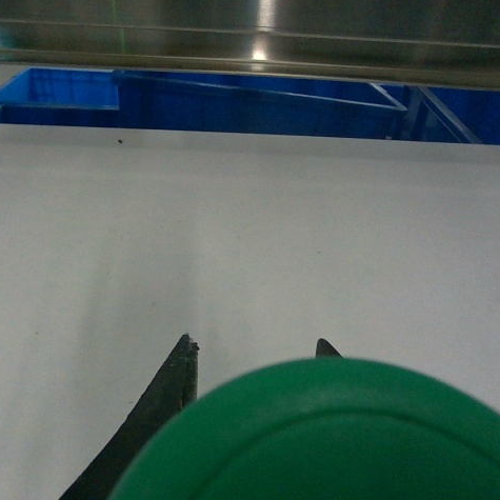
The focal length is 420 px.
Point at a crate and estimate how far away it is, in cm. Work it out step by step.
Position in the image: (162, 100)
Edge pixels: (119, 99), (405, 111)
Span in the image = √((405 − 119)² + (111 − 99)²) = 286 px
Actual span ≈ 47.9 cm
Distance from the camera = focal length × actual span / span in the image = 420 × 47.9 / 286 = 70.3 cm
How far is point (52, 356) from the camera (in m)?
0.26
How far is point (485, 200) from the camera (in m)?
0.39
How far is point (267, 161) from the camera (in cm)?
41.1
